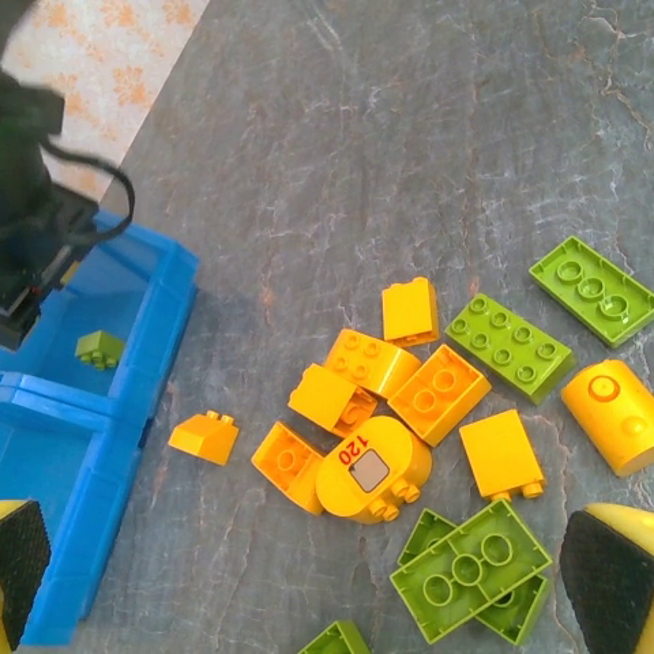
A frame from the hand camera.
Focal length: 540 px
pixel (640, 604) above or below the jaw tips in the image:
below
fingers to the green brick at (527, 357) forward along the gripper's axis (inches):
7.1
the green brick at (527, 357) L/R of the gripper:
right
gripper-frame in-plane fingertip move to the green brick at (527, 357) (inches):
right: 4.6 / down: 2.6
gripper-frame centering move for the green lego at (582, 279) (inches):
right: 5.9 / down: 1.2
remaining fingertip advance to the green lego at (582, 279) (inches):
8.2
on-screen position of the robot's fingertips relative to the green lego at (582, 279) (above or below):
below
